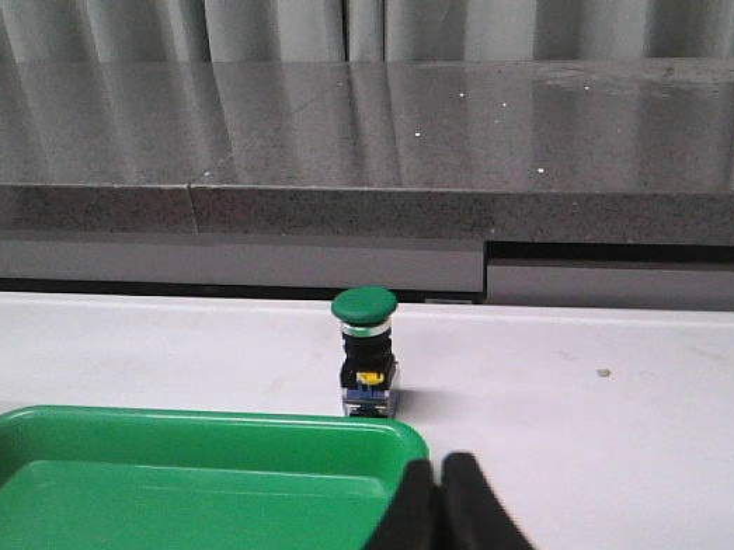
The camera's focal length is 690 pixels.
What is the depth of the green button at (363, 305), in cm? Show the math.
True size ≈ 3.7 cm
Edges: (331, 305), (396, 305)
Size in the image = 396 − 331 = 65 px
Distance = focal length × true size ÷ size in the image = 690 × 3.7 ÷ 65 = 39.3 cm
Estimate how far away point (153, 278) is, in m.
0.583
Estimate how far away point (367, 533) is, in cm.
34.1
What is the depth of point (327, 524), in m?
0.347
